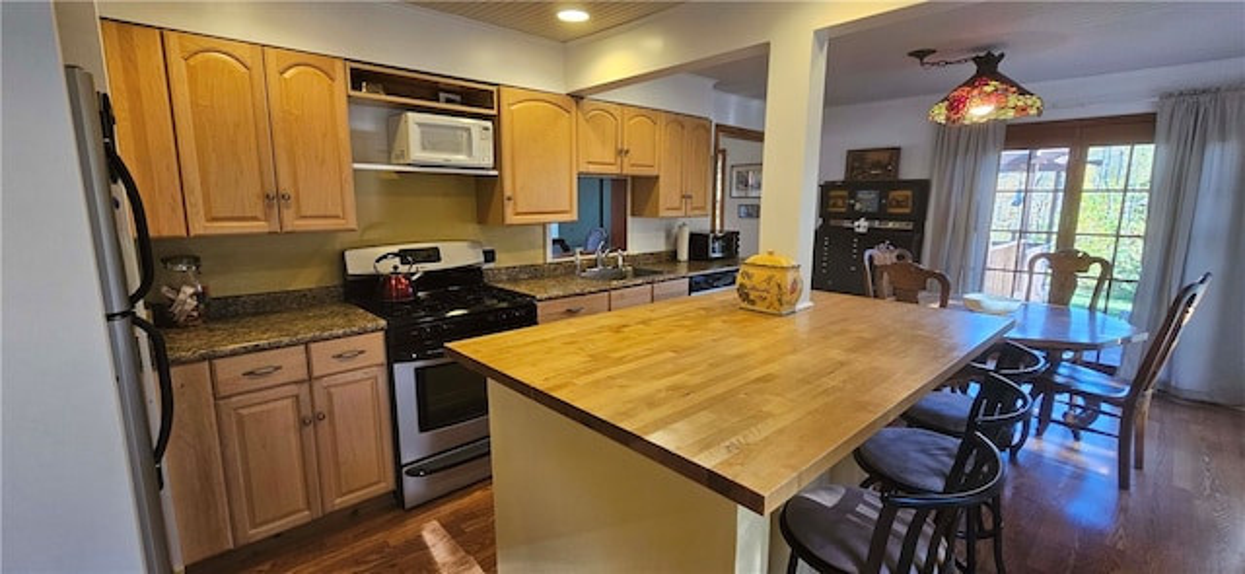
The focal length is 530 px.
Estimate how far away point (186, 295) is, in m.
2.100
